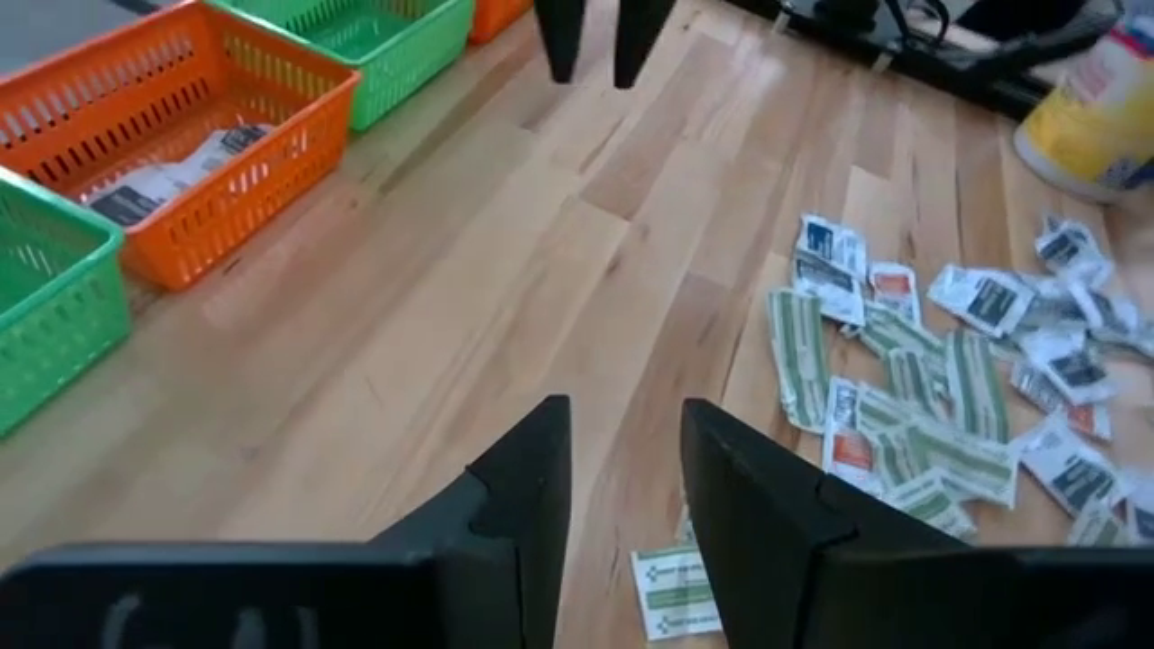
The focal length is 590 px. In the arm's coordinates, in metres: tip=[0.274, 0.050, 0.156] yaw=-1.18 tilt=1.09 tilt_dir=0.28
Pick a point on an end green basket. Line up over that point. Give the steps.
End green basket: at (354, 35)
Where the gripper would land: (526, 642)
Error right in the image ≈ -0.159 m
Error up in the image ≈ 0.384 m
Image right, in the arm's axes = (cos(yaw), sin(yaw)) = (cos(-1.18), sin(-1.18)) = (0.381, -0.925)
Image up, in the arm's axes = (-sin(yaw), cos(yaw)) = (0.925, 0.381)
Move = error right × image right + error up × image up = -0.159 × (0.381, -0.925) + 0.384 × (0.925, 0.381) = (0.295, 0.293) m
New position = tip + move = (0.274, 0.050) + (0.295, 0.293) = (0.569, 0.343) m
Distance to move = √(0.295² + 0.293²) = 0.416 m
Lined up before moving (within 0.02 m)? 0.416 ≥ 0.02, so no
